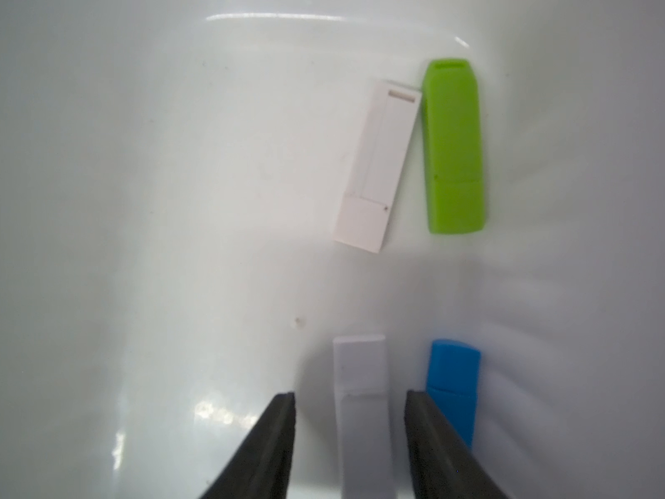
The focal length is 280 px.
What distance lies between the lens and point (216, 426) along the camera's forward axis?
0.107 meters

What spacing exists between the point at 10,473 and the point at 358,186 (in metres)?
0.132

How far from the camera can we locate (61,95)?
0.087 meters

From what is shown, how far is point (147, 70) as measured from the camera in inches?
4.11

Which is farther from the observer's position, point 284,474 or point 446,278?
point 446,278

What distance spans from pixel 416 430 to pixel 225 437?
7.1 centimetres

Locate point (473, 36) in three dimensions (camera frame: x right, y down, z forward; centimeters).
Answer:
(5.0, -7.0, 9.8)

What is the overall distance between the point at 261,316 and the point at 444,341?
6.9cm

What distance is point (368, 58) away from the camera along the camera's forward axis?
108 mm

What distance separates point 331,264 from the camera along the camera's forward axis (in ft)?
0.351

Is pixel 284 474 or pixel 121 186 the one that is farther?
pixel 121 186

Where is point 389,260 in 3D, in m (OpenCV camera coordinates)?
(0.022, 0.004, 0.106)

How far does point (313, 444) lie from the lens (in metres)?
0.106

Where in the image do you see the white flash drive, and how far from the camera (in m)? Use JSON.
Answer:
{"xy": [359, 371], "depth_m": 0.102}

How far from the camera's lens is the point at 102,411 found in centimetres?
10.4

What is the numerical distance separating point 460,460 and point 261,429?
51 mm

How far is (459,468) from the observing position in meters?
0.067

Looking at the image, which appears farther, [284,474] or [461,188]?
[461,188]
